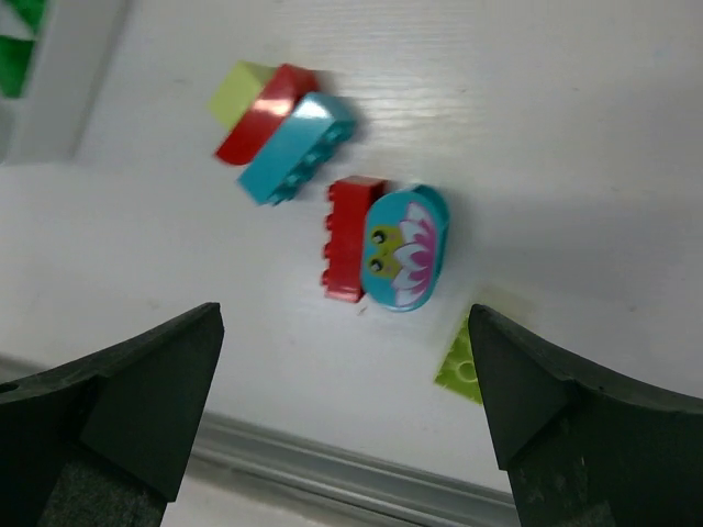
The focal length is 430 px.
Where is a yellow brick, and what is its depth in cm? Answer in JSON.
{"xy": [243, 85], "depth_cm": 21.7}
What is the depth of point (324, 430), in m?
0.305
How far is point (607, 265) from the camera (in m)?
0.217
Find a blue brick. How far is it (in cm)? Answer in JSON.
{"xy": [309, 137], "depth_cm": 21.4}
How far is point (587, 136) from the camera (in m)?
0.204
